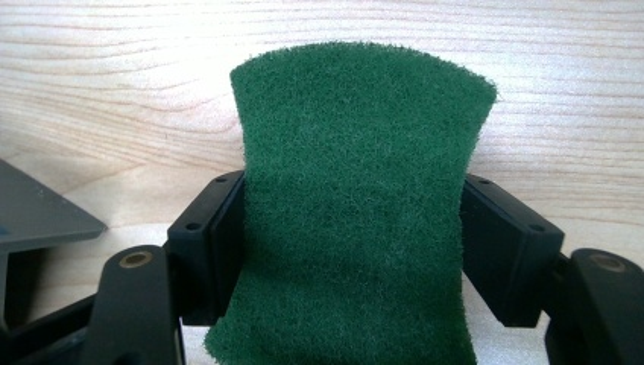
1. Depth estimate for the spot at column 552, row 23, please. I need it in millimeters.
It's roughly 116 millimeters from the lens.
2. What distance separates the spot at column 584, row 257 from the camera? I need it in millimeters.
Its depth is about 64 millimeters.
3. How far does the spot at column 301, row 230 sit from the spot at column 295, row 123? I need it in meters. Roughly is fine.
They're about 0.03 meters apart.
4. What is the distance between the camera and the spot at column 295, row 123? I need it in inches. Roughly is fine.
It's roughly 3 inches from the lens.
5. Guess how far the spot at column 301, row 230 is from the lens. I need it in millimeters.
Approximately 82 millimeters.
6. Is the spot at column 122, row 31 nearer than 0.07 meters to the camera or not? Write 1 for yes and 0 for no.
0
